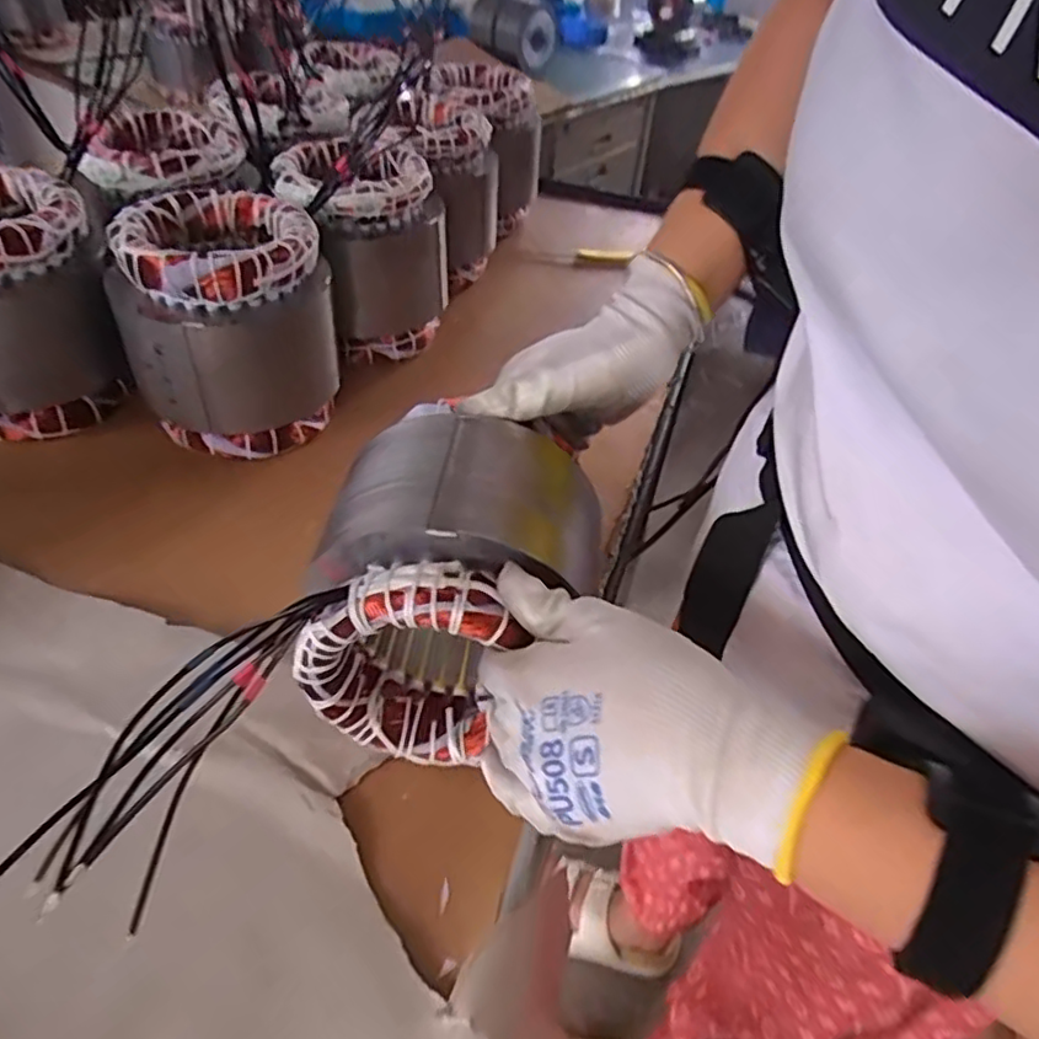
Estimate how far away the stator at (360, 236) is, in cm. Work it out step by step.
Opposite edges: (322, 140), (415, 357)
Real span ≈ 21.4 cm
Apparent span = √((415 − 322)² + (357 − 140)²) = 236 px
Focal length ≈ 720 px
Depth = focal length × real span ÷ apparent span = 720 × 21.4 ÷ 236 = 65.3 cm
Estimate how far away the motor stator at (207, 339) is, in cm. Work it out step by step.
Opposite edges: (226, 189), (226, 458)
Real span ≈ 20.7 cm
Apparent span = 458 − 189 = 269 px
Depth = focal length × real span ÷ apparent span = 720 × 20.7 ÷ 269 = 55.4 cm
